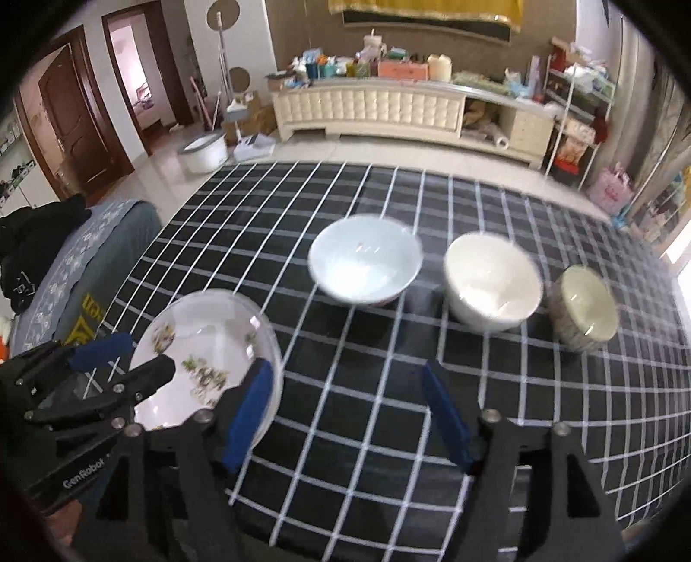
| the white bowl near x=365, y=264 camera depth | 30 cm. |
| excess range of point x=202, y=148 relative to the cream bowl near x=492, y=281 | 94 cm. |
| point x=305, y=248 depth value | 34 cm. |
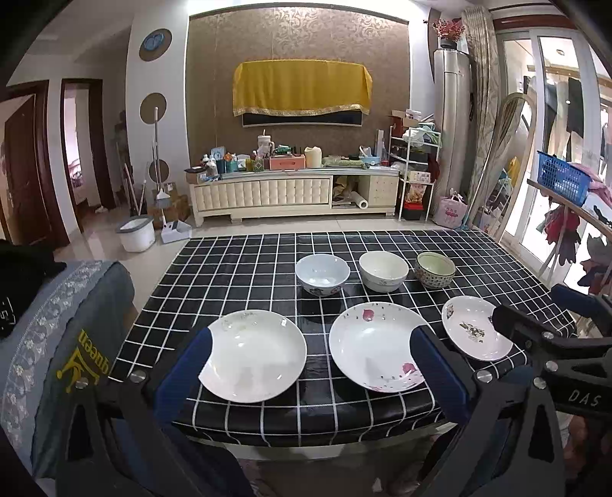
| the pale blue bowl near x=322, y=275 camera depth | 51 cm. |
| excess range of the bench near x=244, y=267 relative to the plain white plate near x=254, y=355 | 22 cm. |
| the smaller patterned plate near x=472, y=326 depth value | 38 cm. |
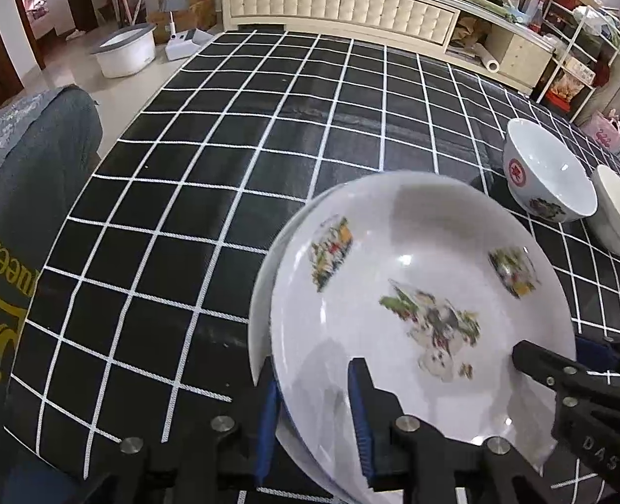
| point x=403, y=145 camera depth | 25 cm. |
| excess range of point x=169, y=153 relative to point x=476, y=303 | 8 cm. |
| the black checked table near x=259, y=161 depth value | 23 cm. |
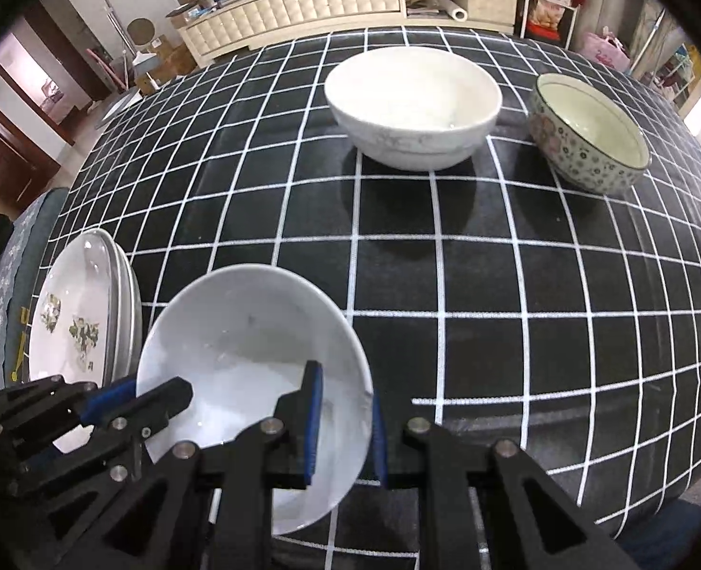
| the white bowl near x=414, y=115 camera depth | 19 cm. |
| excess range of point x=167, y=80 relative to point x=316, y=121 | 88 cm. |
| point x=305, y=410 depth value | 8 cm. |
